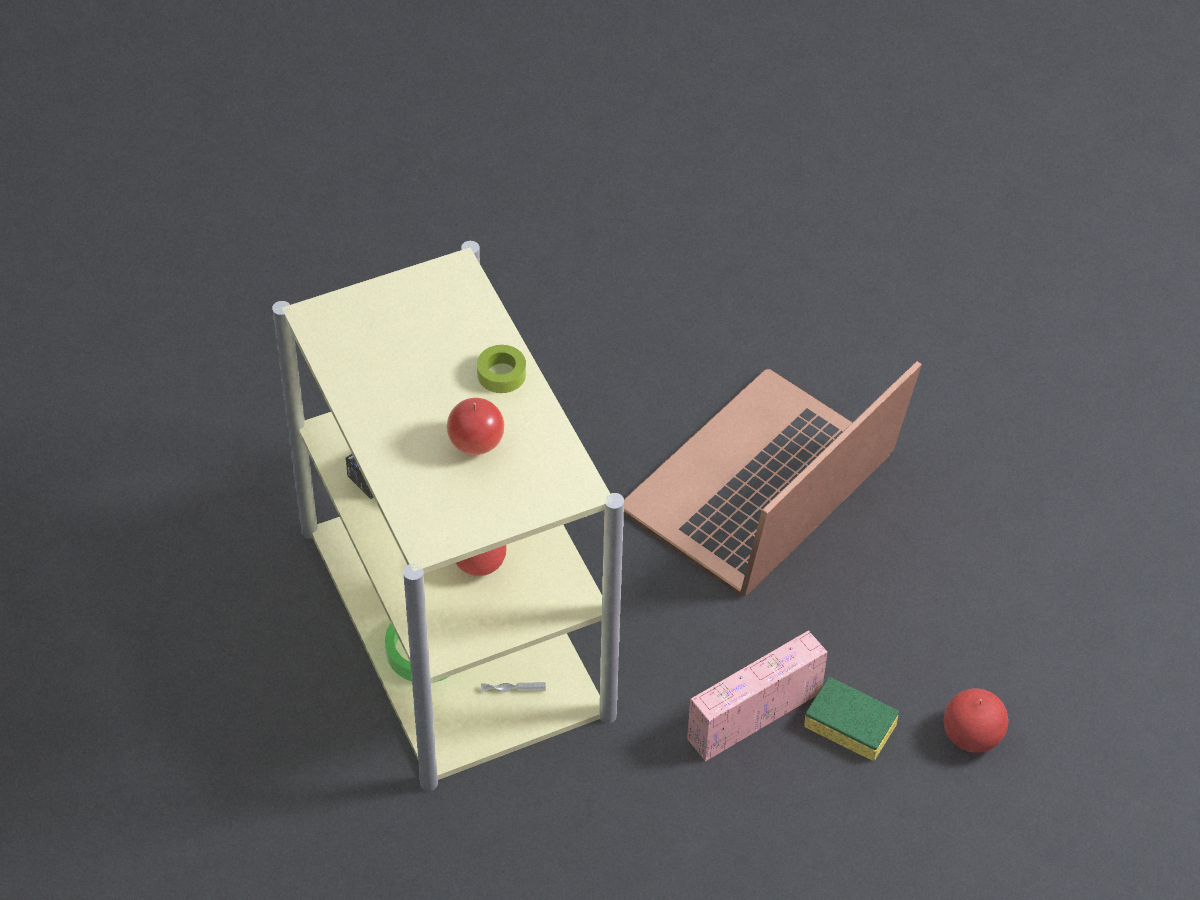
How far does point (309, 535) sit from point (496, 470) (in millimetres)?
537

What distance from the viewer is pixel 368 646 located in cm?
315.6

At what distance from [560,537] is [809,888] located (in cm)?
49.5

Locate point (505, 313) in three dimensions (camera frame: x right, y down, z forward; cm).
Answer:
(-10.7, -15.5, 293.6)

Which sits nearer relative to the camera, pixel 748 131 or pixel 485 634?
pixel 485 634

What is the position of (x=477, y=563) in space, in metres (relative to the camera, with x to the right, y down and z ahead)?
(-0.139, 0.128, 2.928)

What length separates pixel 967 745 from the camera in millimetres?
3050

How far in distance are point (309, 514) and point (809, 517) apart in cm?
62.4

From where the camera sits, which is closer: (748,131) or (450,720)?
(450,720)

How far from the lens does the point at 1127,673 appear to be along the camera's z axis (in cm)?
315.9

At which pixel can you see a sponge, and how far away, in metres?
(851,718), 3.077 metres

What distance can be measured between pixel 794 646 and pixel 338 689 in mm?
553

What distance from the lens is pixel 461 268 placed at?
297.8cm

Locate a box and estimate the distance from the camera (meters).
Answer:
(756,695), 3.031 meters

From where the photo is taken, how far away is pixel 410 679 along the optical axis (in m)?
3.123

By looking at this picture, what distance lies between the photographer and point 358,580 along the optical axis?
126.64 inches

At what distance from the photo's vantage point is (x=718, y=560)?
324.1 centimetres

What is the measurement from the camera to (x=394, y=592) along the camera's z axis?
2951mm

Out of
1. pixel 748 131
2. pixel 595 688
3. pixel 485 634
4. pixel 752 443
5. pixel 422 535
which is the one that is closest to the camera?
pixel 422 535
